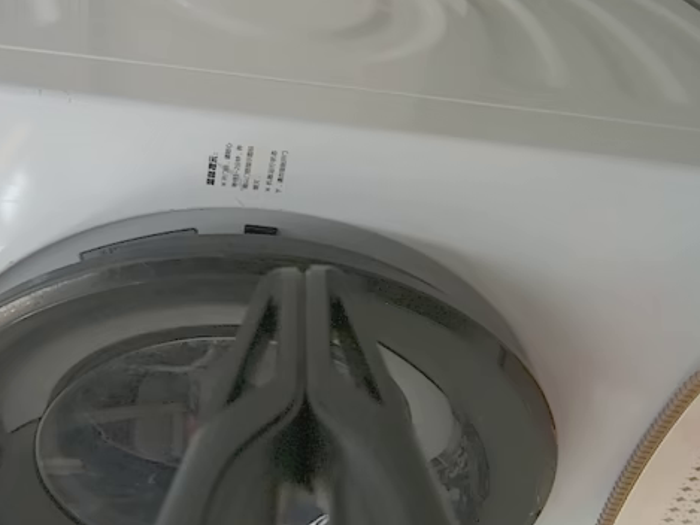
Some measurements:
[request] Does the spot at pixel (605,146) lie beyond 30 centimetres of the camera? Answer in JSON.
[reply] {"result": true}
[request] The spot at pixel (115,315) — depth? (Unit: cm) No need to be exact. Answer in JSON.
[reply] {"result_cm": 45}
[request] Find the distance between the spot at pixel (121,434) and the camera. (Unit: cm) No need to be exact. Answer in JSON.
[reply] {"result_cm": 60}
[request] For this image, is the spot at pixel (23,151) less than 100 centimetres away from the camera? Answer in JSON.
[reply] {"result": true}
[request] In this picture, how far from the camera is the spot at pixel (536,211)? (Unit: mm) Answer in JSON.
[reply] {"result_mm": 486}
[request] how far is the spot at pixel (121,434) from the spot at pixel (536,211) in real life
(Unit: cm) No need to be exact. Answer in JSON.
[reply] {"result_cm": 37}
